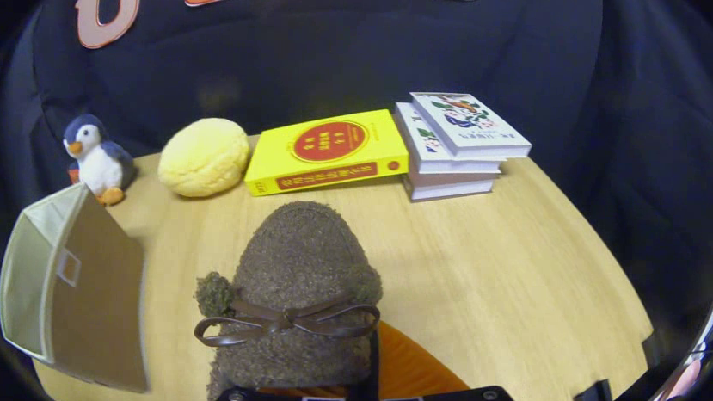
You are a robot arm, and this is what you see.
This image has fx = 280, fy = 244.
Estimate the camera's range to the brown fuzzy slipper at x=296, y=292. The brown fuzzy slipper at x=296, y=292 is at a depth of 5.0in.
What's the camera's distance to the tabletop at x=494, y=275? The tabletop at x=494, y=275 sits 12.9in from the camera.
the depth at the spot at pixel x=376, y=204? The spot at pixel x=376, y=204 appears at a camera distance of 17.5in.
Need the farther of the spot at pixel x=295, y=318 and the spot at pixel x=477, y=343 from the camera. As for the spot at pixel x=295, y=318 and the spot at pixel x=477, y=343, the farther away is the spot at pixel x=477, y=343.
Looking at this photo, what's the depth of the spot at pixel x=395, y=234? The camera is separated from the spot at pixel x=395, y=234 by 15.5in.
